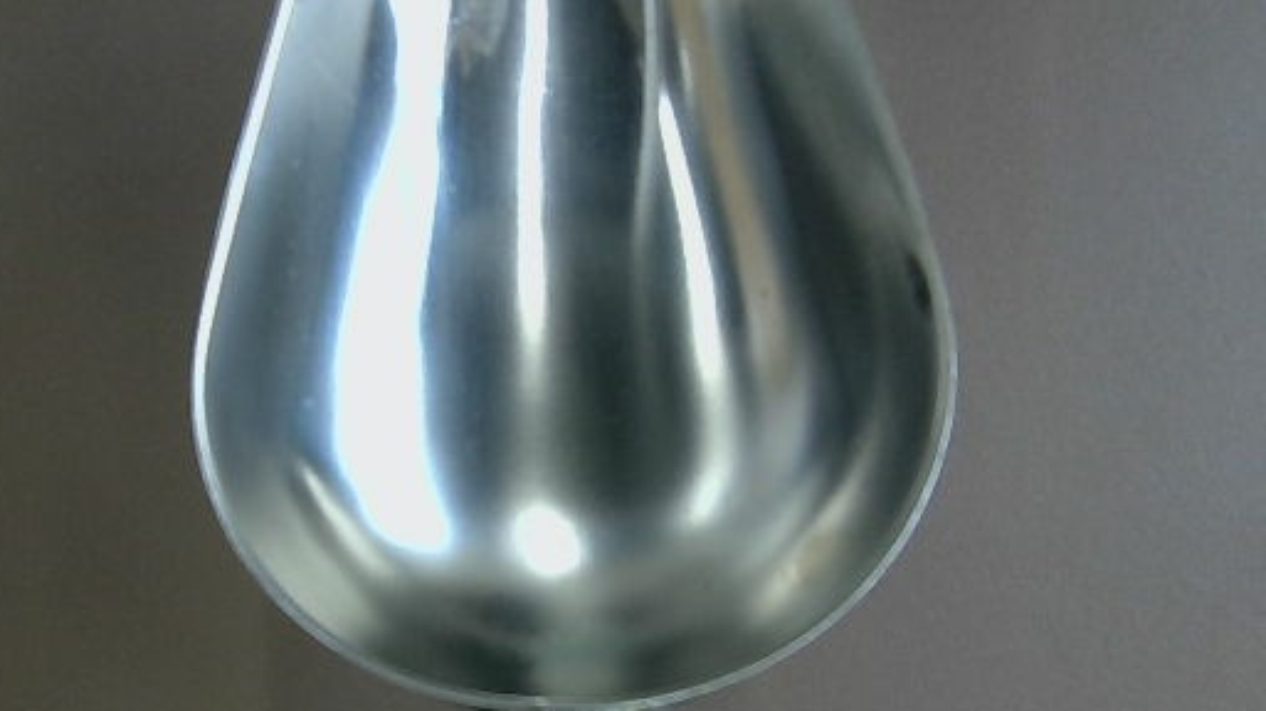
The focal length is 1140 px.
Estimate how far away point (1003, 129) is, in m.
0.23
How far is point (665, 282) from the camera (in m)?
0.17
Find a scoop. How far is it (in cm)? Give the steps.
Position in the image: (571, 406)
Edges: (228, 530), (909, 530)
Size in the image = 909 - 228 = 681 px
Actual size ~ 10.0 cm
Distance from the camera = focal length * actual size / size in the image = 1140 * 10.0 / 681 = 16.7 cm
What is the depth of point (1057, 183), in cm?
23.0
